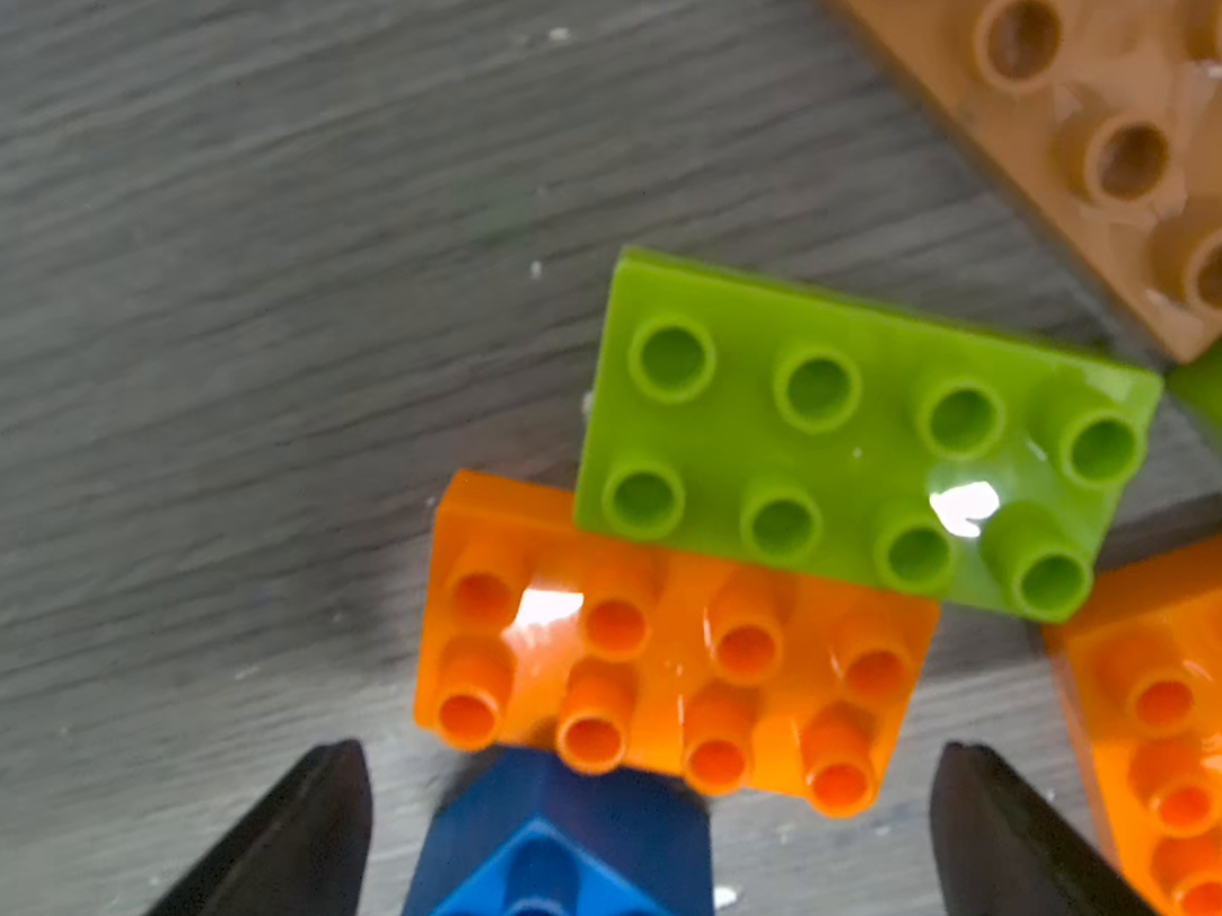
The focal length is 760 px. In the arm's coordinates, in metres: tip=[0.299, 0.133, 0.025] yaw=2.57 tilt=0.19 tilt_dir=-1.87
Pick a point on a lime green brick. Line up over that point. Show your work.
Lime green brick: at (843, 439)
Going straight down, the gripper lands at: (683, 779)
Gap right in the picture ≈ 0.017 m
Gap up in the picture ≈ 0.042 m
Picture right, in the arm's axes = (cos(yaw), sin(yaw)) = (cos(2.57), sin(2.57)) = (-0.841, 0.541)
Picture up, in the arm's axes = (-sin(yaw), cos(yaw)) = (-0.541, -0.841)
Move = gap right · picture right + gap up · picture up = 0.017 · (-0.841, 0.541) + 0.042 · (-0.541, -0.841) = (-0.037, -0.026) m
Target = tip + move = (0.299, 0.133) + (-0.037, -0.026) = (0.262, 0.107) m
Length of the move = √((-0.037)² + (-0.026)²) = 0.045 m
Lined up to begin with (within 0.02 m)? 0.045 ≥ 0.02, so no
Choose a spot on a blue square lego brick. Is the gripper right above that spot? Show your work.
Blue square lego brick: at (557, 909)
Going straight down, the gripper lands at: (683, 779)
Gap right in the picture ≈ -0.015 m
Gap up in the picture ≈ -0.012 m
Picture right, in the arm's axes = (cos(yaw), sin(yaw)) = (cos(2.57), sin(2.57)) = (-0.841, 0.541)
Picture up, in the arm's axes = (-sin(yaw), cos(yaw)) = (-0.541, -0.841)
Move = gap right · picture right + gap up · picture up = -0.015 · (-0.841, 0.541) + (-0.012) · (-0.541, -0.841) = (0.019, 0.002) m
Target = tip + move = (0.299, 0.133) + (0.019, 0.002) = (0.318, 0.135) m
Length of the move = √(0.019² + 0.002²) = 0.019 m
Lined up (within 0.02 m)? 0.019 < 0.02, so yes
